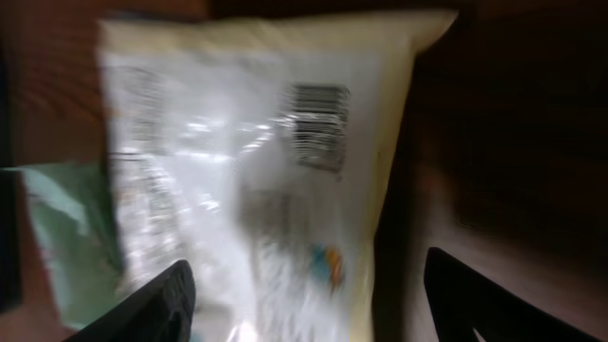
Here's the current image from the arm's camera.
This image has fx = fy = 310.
[INFO] the barcode at <315, 114> size along longest axis: 0.022 m
[INFO] the barcode at <315, 114> breadth: 0.016 m
